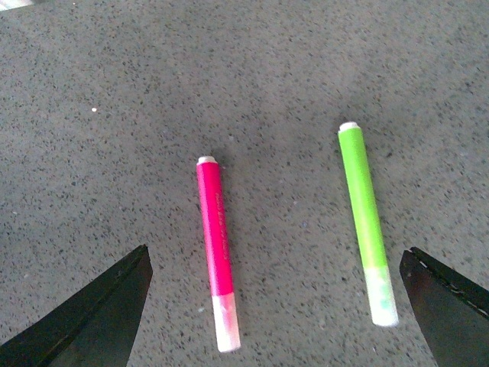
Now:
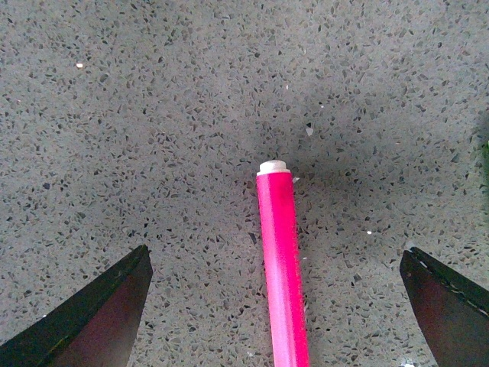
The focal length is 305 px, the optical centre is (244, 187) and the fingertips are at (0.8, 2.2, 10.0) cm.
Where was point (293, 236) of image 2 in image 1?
[220, 222]
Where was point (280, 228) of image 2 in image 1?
[211, 213]
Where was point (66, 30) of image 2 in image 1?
[87, 89]
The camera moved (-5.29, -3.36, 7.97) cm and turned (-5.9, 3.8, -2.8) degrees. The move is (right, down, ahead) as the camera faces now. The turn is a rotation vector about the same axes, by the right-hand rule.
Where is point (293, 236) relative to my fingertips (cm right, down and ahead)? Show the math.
Same point in image 1: (220, 222)
Lens distortion: small
Without the rotation = (220, 222) rotated by (5.9, -3.8, 2.8) degrees = (199, 189)
Shift in x = 199 - 293 = -94 px
Pixels from centre = 199 - 244 = -45 px
Depth = (focal length × move right - pixels from centre × move ahead) / shift = (305 × (-5.29) - (-45) × 7.97) / (-94) = (-1613.45 - (-358.65)) / (-94) = -1254.8 / (-94) = 13.3 cm
Right of the camera = (x - centre x) × depth / focal length = (293 - 244) × 13.3 / 305 = 2.1 cm
Down from the camera = (y - centre y) × depth / focal length = (236 - 187) × 13.3 / 305 = 2.1 cm
Offset = (right, down, depth) - fingertips = (2.1, 2.1, 13.3) - (0.8, 2.2, 10.0) = (1.3, -0.1, 3.3) cm
Between the fingers? no
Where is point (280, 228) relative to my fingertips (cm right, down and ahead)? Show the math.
Same point in image 1: (211, 213)
Lens distortion: small
Without the rotation = (211, 213) rotated by (5.9, -3.8, 2.8) degrees = (190, 179)
Shift in x = 190 - 280 = -90 px
Pixels from centre = 190 - 244 = -54 px
Depth = (focal length × move right - pixels from centre × move ahead) / shift = (305 × (-5.29) - (-54) × 7.97) / (-90) = (-1613.45 - (-430.38)) / (-90) = -1183.07 / (-90) = 13.1 cm
Right of the camera = (x - centre x) × depth / focal length = (280 - 244) × 13.1 / 305 = 1.5 cm
Down from the camera = (y - centre y) × depth / focal length = (228 - 187) × 13.1 / 305 = 1.8 cm
Offset = (right, down, depth) - fingertips = (1.5, 1.8, 13.1) - (0.8, 2.2, 10.0) = (0.7, -0.4, 3.1) cm
Between the fingers? no
